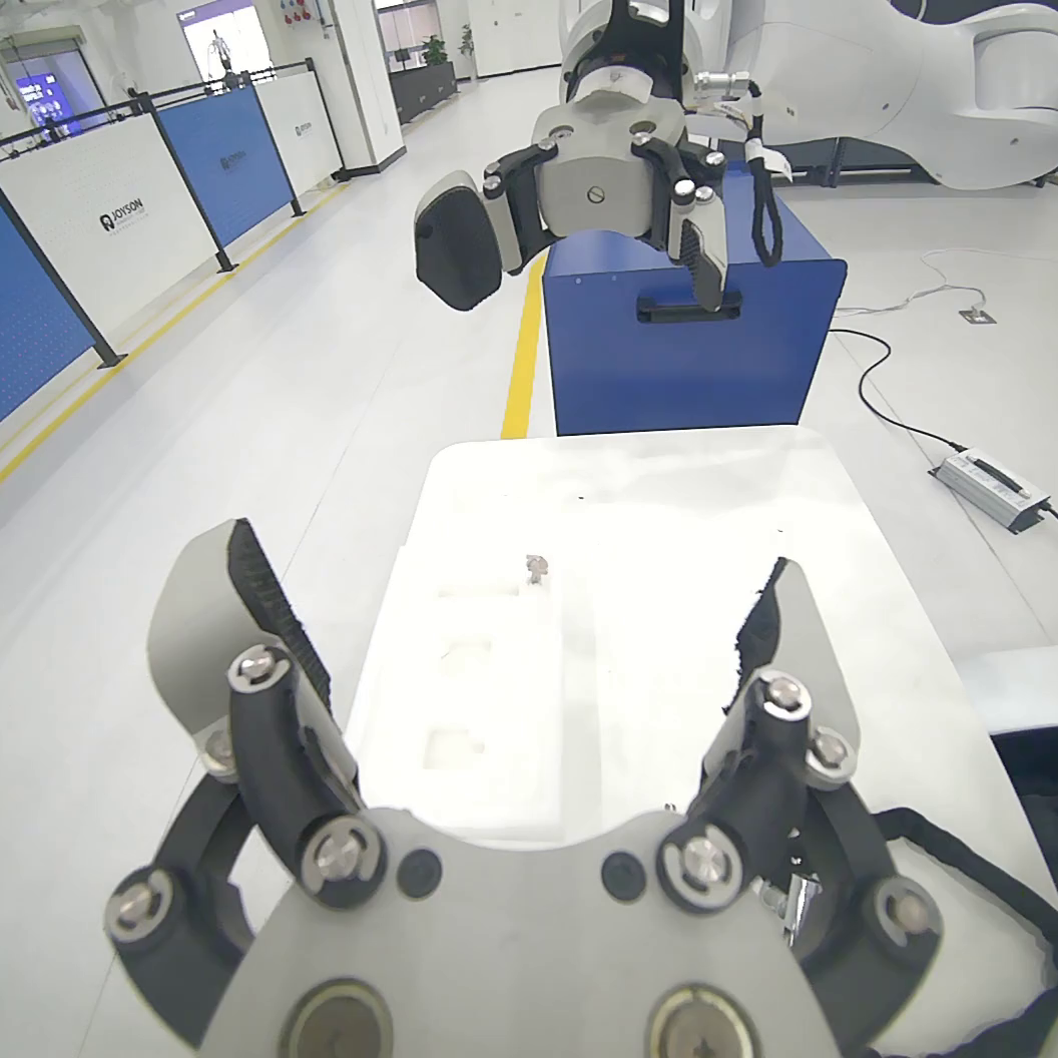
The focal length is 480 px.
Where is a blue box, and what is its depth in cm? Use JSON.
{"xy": [621, 373], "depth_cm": 75.6}
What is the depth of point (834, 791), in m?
0.079
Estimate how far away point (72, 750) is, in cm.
113.9
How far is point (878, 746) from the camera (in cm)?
41.0
